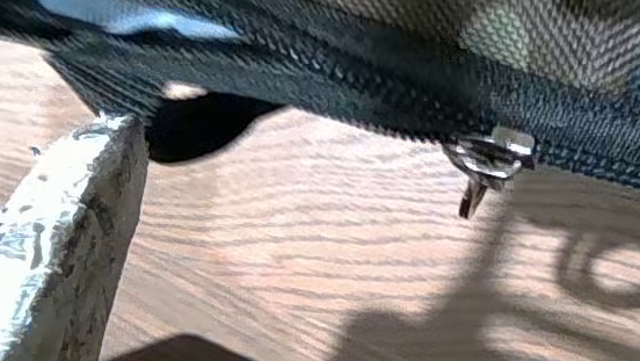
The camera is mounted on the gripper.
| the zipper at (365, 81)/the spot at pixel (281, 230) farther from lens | the spot at pixel (281, 230) |
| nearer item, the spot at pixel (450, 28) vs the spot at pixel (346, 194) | the spot at pixel (450, 28) |
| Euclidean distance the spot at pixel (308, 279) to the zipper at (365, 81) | 23.7 cm |
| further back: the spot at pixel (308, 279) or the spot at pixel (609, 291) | the spot at pixel (308, 279) |
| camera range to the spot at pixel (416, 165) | 29.3 cm |
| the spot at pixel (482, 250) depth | 29.2 cm |
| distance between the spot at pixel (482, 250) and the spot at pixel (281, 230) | 9.1 cm |
